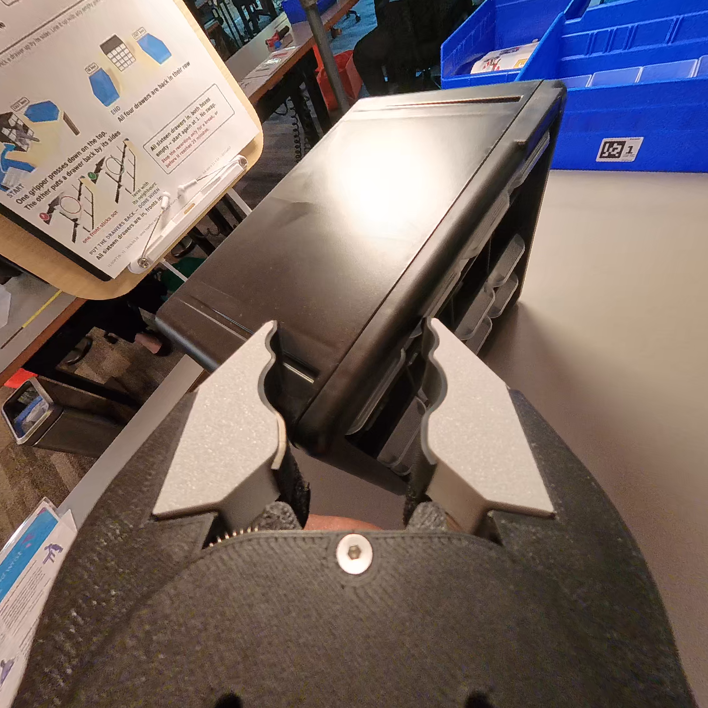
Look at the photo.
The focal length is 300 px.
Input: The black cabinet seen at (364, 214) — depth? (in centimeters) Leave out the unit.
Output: 17.2
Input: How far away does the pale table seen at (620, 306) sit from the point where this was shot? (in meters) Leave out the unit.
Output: 0.313
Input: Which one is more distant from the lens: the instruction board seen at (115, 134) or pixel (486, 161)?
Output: instruction board seen at (115, 134)
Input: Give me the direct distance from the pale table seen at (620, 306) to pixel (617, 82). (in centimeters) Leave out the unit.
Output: 41.6
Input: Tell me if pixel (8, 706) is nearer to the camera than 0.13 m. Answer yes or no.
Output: no
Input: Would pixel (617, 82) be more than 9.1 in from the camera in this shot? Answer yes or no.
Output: yes
